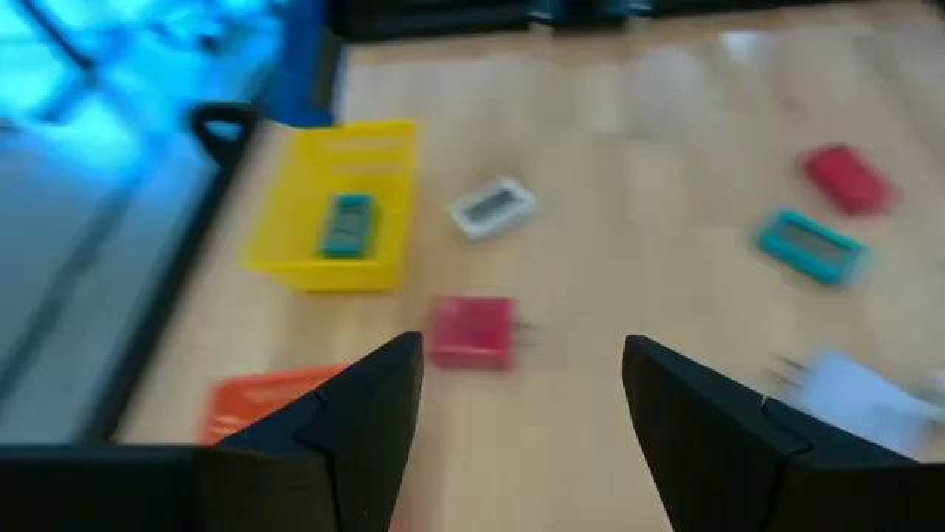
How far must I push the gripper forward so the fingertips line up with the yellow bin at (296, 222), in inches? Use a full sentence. The along-axis distance from the fingertips to the yellow bin at (296, 222) works out to 11.8 in.
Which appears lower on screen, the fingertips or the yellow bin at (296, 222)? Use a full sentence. The fingertips are lower in the photo.
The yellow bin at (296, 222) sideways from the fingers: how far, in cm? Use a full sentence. Lining my fingers up with the yellow bin at (296, 222) takes a sideways move of 16.6 cm to the left.
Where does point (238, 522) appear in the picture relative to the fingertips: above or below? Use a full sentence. In the picture, point (238, 522) is below the fingertips.
